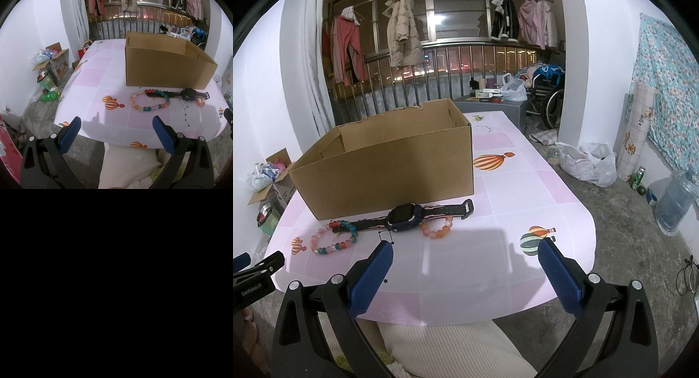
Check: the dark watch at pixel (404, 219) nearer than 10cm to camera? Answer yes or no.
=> no
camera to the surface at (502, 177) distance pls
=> about 30.7cm
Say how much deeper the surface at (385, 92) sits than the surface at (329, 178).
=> about 174.0cm
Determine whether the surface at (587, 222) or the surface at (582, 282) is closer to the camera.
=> the surface at (582, 282)
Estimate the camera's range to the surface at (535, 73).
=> about 130.5cm
